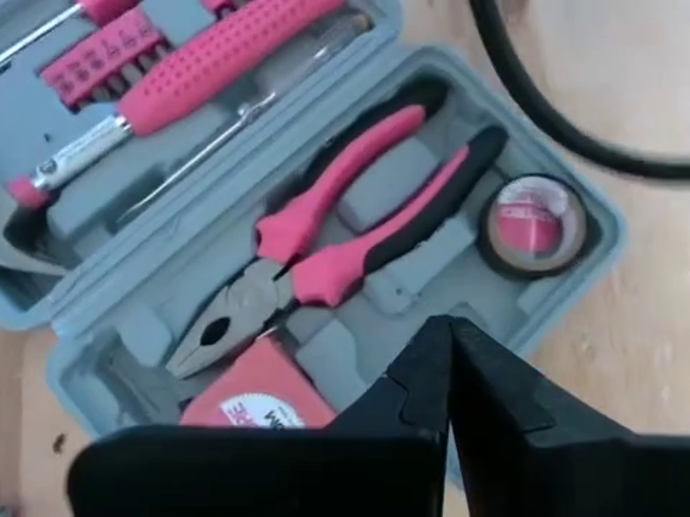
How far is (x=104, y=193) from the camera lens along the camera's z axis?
19.5cm

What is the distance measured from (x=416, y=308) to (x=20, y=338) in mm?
162

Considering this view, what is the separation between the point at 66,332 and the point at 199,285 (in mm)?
48

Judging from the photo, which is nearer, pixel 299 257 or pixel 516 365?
pixel 516 365

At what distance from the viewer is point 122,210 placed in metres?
0.198

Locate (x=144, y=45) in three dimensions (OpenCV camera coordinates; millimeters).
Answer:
(-85, -91, 208)

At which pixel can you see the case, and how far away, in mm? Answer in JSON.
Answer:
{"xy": [604, 236], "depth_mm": 179}

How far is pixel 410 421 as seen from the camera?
60 millimetres

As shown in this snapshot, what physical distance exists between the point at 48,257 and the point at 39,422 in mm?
66

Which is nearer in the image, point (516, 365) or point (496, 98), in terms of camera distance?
point (516, 365)

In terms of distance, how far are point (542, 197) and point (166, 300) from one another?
155 millimetres

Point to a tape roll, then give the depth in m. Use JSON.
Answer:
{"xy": [535, 227], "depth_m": 0.184}

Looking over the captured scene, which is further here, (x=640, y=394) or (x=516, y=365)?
(x=640, y=394)

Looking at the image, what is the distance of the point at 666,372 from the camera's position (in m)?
0.189

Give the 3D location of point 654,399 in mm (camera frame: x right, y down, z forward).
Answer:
(135, 62, 187)

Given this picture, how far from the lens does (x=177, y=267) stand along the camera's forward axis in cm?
18.8

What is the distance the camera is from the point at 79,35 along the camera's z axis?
21.0 centimetres

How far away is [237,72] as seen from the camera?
20.2 cm

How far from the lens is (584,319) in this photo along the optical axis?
0.641 ft
